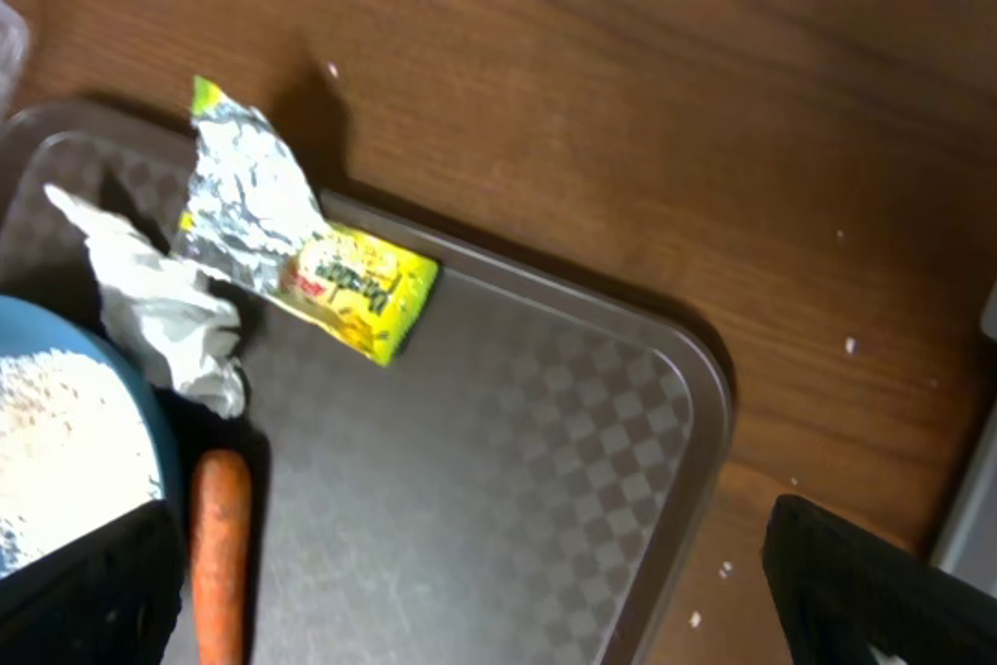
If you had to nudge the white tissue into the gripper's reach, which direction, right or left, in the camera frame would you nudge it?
Right
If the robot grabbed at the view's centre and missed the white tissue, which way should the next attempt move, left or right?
Left
